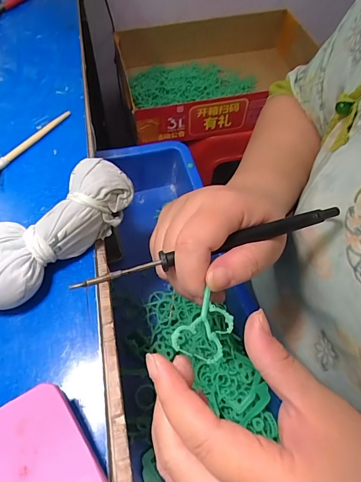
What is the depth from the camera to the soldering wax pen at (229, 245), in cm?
20.9
